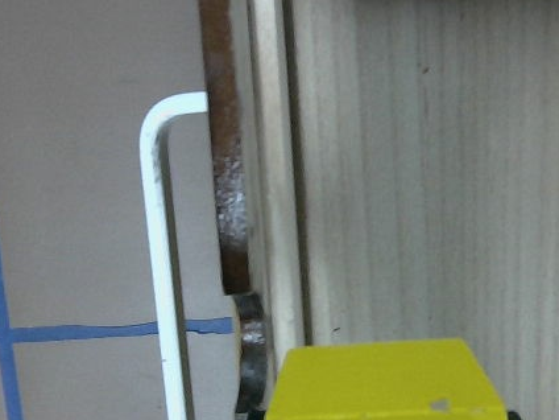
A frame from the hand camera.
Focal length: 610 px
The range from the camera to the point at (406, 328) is 10.4 inches.
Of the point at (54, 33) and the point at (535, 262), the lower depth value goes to the point at (535, 262).
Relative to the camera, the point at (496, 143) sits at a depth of 9.7 inches.
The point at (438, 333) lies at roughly 10.3 inches from the camera.
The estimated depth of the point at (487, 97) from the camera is 9.6 inches.
